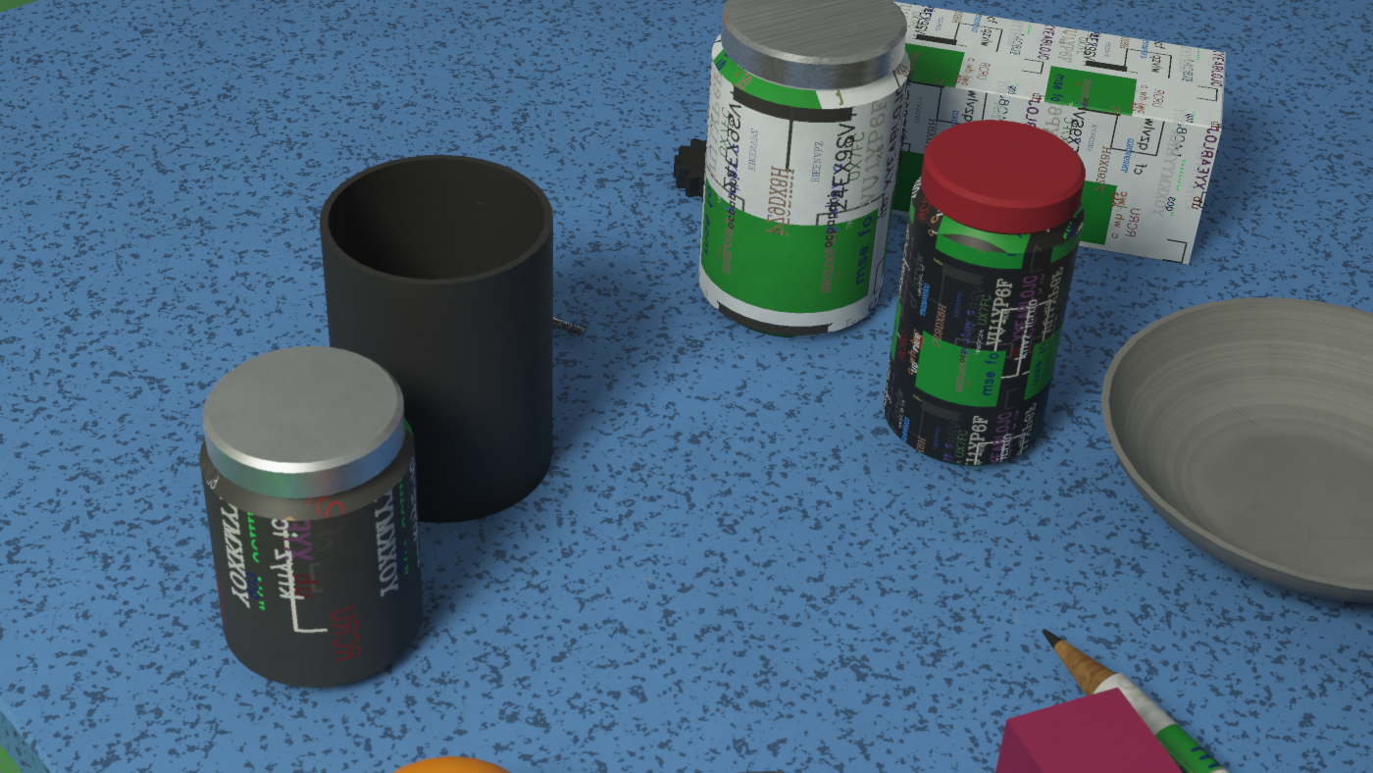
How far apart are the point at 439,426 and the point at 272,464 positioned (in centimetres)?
11.2

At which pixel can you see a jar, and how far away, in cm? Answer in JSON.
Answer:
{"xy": [984, 290], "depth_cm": 74.5}

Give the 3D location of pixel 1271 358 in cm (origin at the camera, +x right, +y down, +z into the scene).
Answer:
(24.6, -1.2, 84.0)

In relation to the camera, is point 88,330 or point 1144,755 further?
point 88,330

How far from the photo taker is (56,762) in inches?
26.21

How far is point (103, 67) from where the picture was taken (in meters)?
1.021

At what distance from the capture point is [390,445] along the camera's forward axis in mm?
650

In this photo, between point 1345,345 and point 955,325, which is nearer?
point 955,325

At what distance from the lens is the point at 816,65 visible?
0.781 m

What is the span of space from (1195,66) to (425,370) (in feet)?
1.349

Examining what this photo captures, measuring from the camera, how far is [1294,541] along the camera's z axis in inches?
30.45

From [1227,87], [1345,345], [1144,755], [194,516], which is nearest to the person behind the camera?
[1144,755]

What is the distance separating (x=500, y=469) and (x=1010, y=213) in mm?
213

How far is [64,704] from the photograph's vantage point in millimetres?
686

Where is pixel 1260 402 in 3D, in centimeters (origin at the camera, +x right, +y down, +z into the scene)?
(24.0, 0.7, 83.4)

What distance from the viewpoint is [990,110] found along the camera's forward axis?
0.900 meters

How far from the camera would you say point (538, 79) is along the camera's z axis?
1.030m

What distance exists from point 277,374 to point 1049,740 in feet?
0.918
